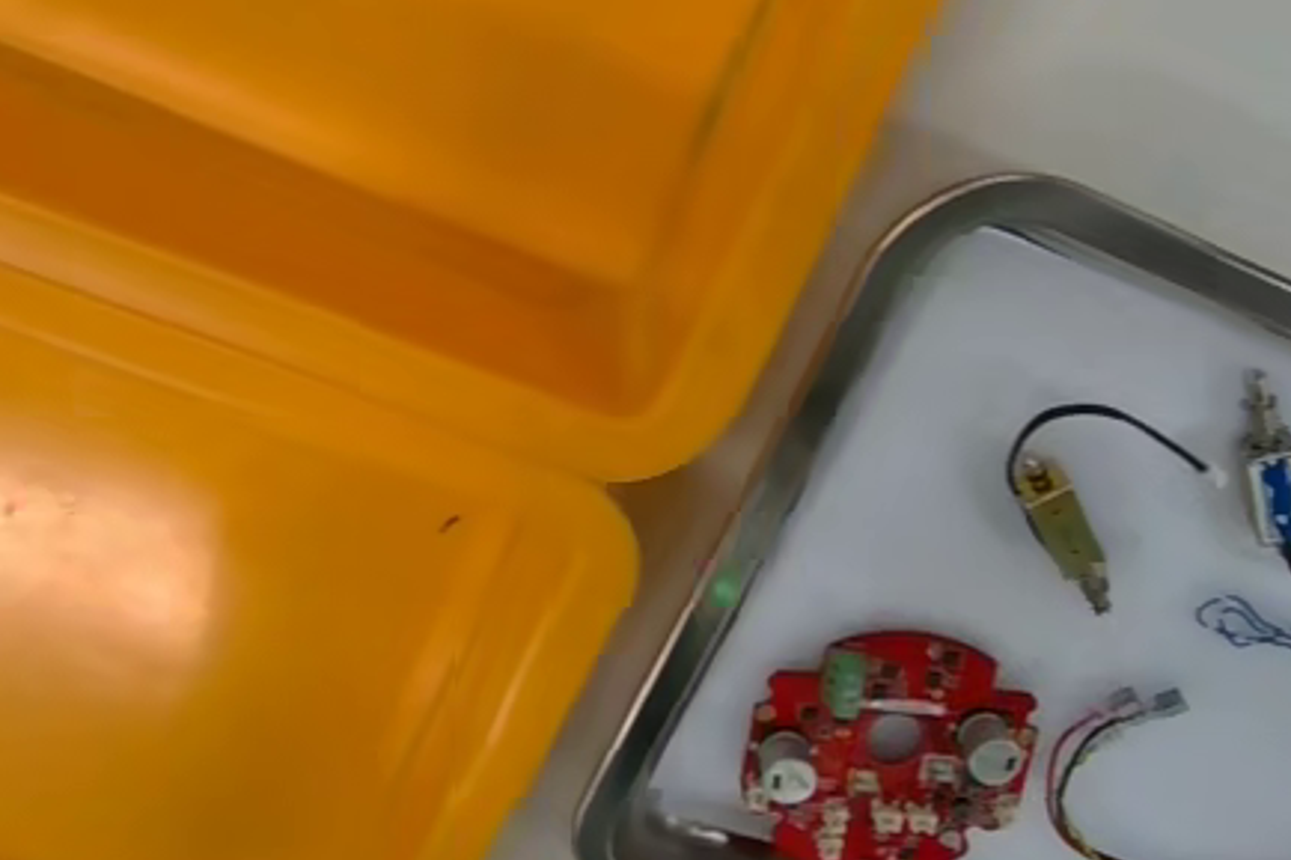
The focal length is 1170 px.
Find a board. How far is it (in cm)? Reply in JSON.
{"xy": [887, 796], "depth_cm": 37.2}
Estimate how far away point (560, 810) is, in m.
0.39
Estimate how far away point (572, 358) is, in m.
0.27
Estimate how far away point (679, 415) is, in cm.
25.0
